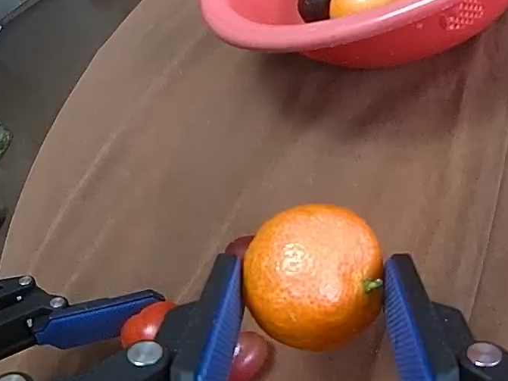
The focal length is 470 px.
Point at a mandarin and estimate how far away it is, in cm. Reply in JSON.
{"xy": [314, 276], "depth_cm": 10.7}
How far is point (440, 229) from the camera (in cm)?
15.7
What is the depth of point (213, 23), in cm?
20.2
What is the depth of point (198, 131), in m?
0.259
